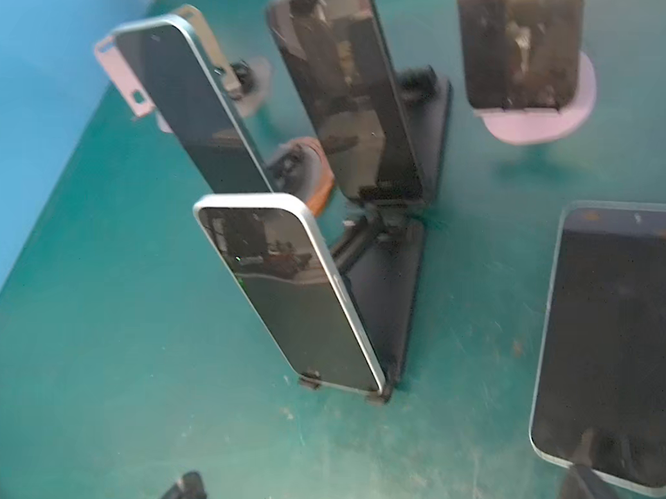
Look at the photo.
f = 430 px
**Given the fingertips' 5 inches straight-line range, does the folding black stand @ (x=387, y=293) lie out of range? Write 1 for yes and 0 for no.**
1

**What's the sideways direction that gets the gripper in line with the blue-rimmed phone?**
Right

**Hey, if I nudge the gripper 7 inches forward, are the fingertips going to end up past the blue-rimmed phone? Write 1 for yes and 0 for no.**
1

